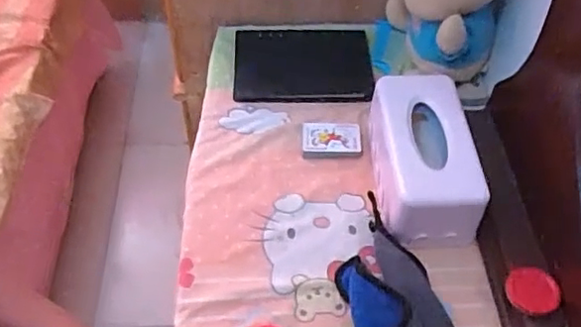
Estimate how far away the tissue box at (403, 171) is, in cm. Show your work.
Edge pixels: (416, 75), (439, 245)
Physical span ≈ 25.0 cm
Span in the image = √((439 - 416)² + (245 - 75)²) = 172 px
Focal length ≈ 590 px
Depth = focal length × physical span / span in the image = 590 × 25.0 / 172 = 85.8 cm
